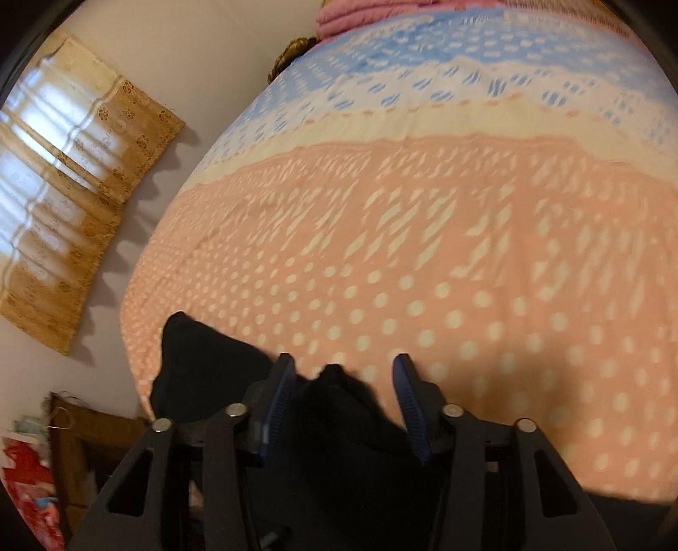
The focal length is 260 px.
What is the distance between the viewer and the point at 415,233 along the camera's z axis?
0.17 m

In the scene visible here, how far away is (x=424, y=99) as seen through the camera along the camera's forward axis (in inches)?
9.32

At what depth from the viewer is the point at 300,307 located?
0.20 m

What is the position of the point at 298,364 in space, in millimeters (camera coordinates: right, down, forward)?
(-31, 51, 177)

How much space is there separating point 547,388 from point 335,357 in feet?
0.42

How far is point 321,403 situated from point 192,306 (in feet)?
0.77

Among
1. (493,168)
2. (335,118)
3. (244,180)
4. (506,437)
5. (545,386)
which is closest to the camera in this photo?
(506,437)

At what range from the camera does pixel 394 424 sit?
0.13 meters

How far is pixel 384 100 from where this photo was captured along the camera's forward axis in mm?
272

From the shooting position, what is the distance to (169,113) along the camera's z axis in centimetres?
95.3

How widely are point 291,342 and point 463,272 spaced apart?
129 mm

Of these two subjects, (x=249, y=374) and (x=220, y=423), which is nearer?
(x=220, y=423)

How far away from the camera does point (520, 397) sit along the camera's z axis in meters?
0.10

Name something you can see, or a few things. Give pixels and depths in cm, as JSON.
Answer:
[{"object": "black pants", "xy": [335, 377], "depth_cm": 14.9}]

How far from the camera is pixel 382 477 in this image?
0.11 meters

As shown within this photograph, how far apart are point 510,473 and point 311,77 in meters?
0.76

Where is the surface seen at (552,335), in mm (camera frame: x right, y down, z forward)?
(109, 22, 100)

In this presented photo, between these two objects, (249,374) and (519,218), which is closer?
(519,218)
